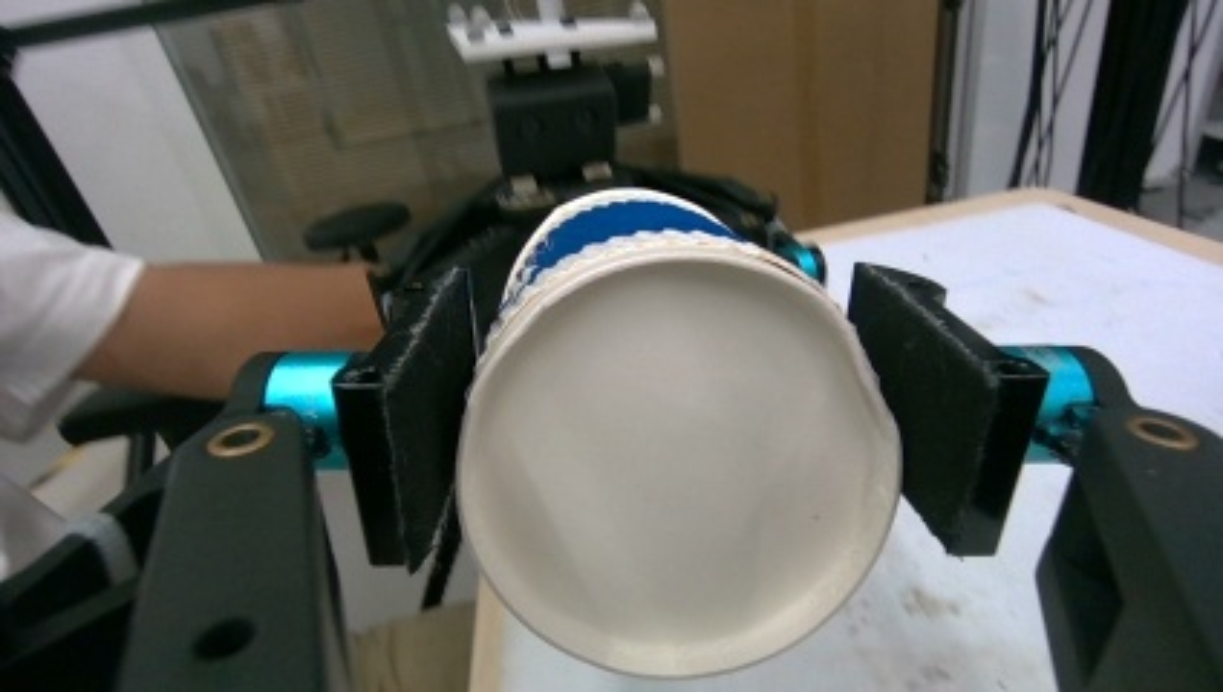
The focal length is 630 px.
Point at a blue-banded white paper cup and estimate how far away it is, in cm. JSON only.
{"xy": [682, 442], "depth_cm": 8.5}
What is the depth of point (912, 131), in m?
1.84
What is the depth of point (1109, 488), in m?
0.06
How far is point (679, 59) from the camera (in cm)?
178.3
